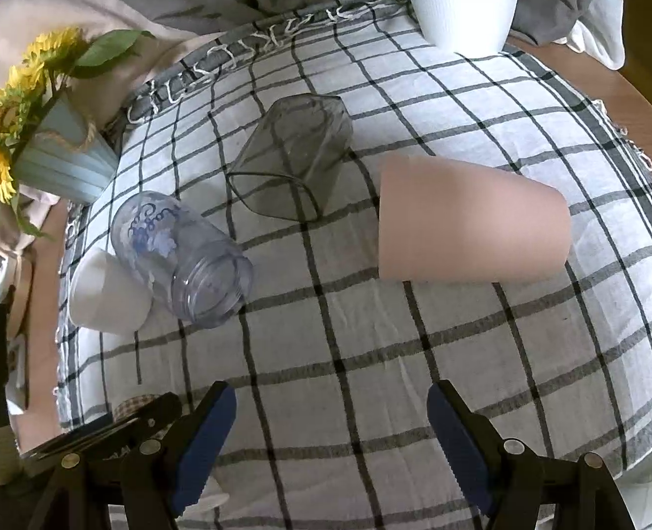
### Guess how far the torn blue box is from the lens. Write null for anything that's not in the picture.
null

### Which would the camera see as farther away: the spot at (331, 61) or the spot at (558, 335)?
The spot at (331, 61).

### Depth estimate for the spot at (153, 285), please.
7 in.

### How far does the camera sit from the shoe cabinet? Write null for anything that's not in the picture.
null

